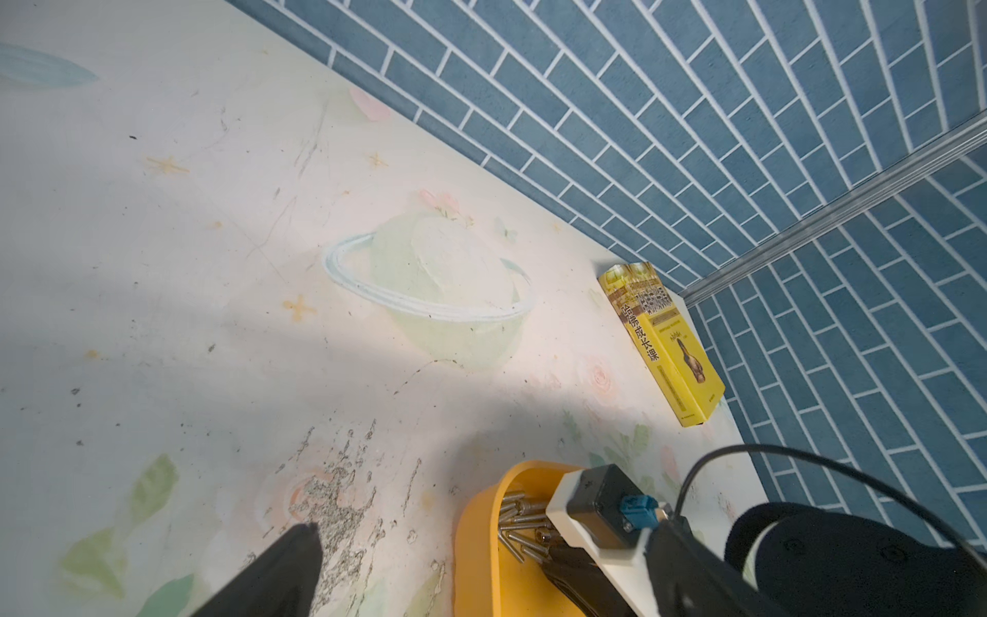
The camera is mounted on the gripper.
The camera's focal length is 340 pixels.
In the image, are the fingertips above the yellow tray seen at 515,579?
yes

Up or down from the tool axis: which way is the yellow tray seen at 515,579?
down

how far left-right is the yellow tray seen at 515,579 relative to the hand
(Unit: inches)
1.1 in to the right

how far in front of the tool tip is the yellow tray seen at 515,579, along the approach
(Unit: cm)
10.0 cm

